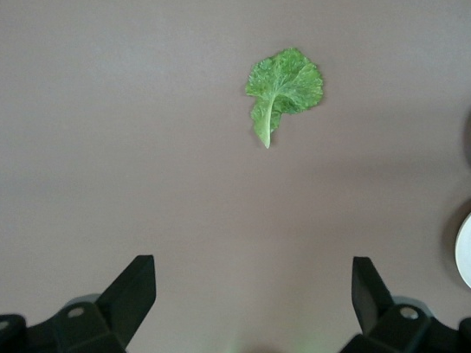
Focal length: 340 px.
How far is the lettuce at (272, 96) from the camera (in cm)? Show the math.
True size ≈ 13.8 cm
Opposite edges: (251, 115), (311, 62)
Apparent size = √((311 - 251)² + (115 - 62)²) = 80 px
Distance = focal length × true size / apparent size = 340 × 13.8 / 80 = 58.6 cm
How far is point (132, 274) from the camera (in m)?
0.132
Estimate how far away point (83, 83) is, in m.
0.598
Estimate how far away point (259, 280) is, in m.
0.668
